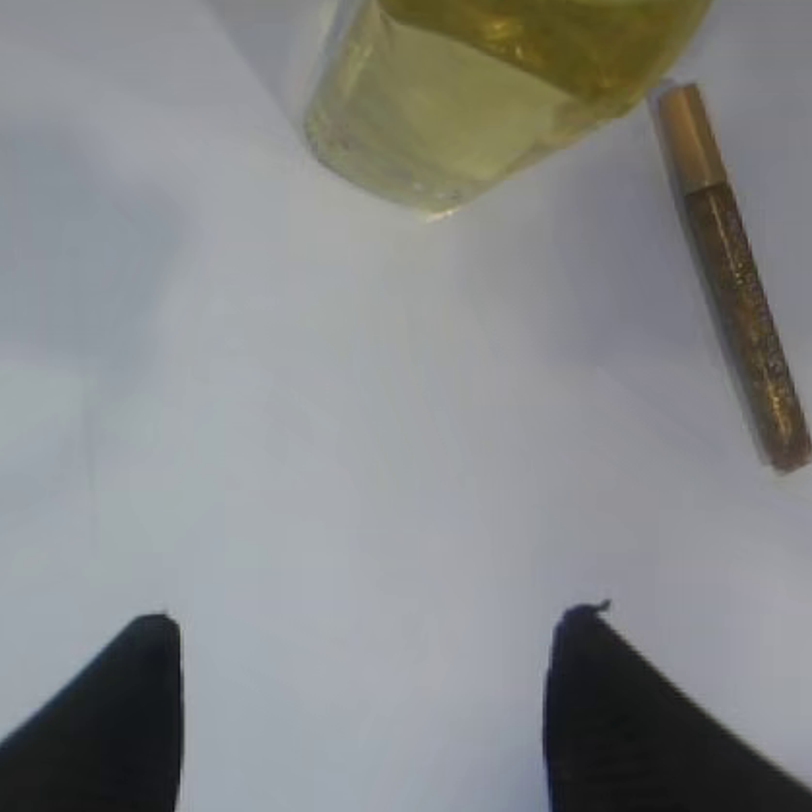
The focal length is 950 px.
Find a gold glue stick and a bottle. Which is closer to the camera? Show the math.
Gold glue stick: at (718, 225), depth ≈ 30.6 cm
Bottle: at (446, 92), depth ≈ 19.0 cm
Depths: 19.0 < 30.6
Answer: bottle
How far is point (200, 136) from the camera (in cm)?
28.1
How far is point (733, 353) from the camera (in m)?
0.318
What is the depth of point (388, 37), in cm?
17.5
